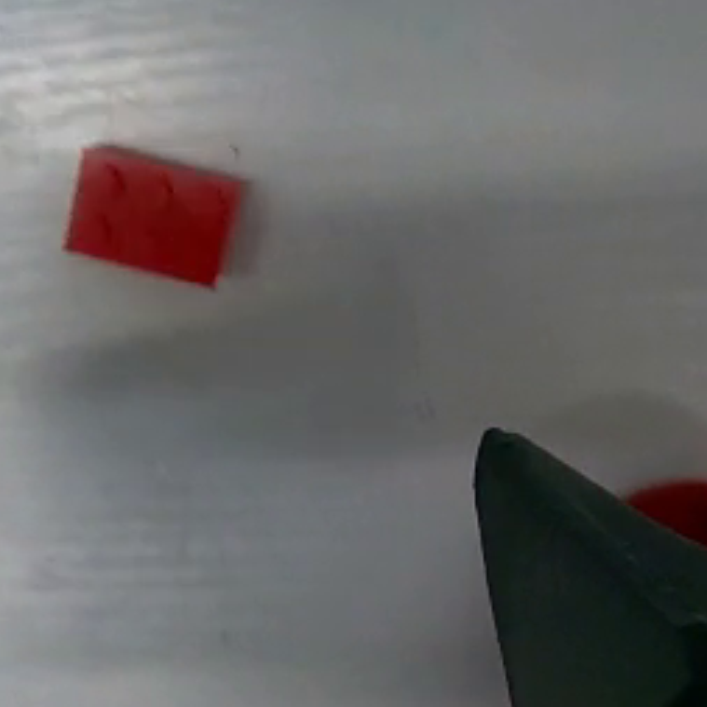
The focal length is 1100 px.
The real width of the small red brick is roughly 0.016 m.
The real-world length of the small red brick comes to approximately 0.024 m.
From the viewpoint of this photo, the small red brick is 0.165 m away.
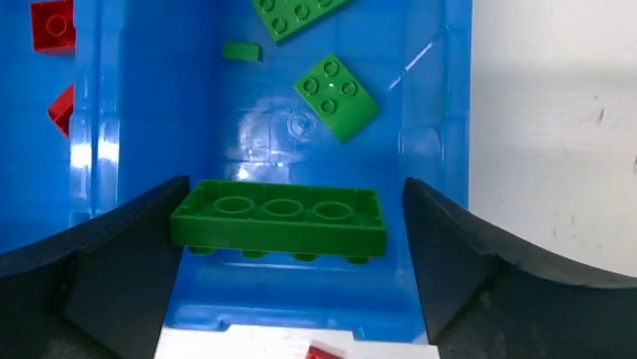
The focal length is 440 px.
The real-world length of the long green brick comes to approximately 0.060 m.
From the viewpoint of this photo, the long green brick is 0.120 m away.
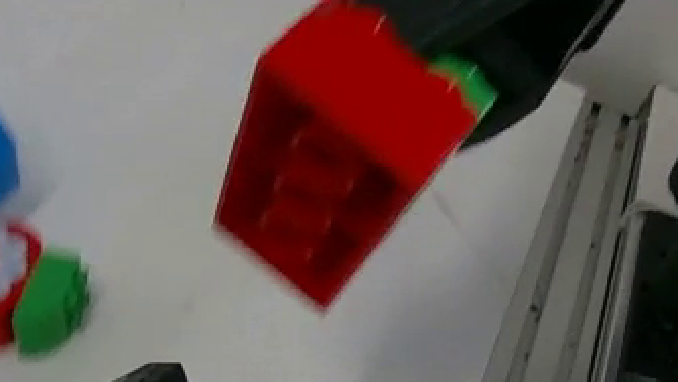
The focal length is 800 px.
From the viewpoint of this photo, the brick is 0.129 m away.
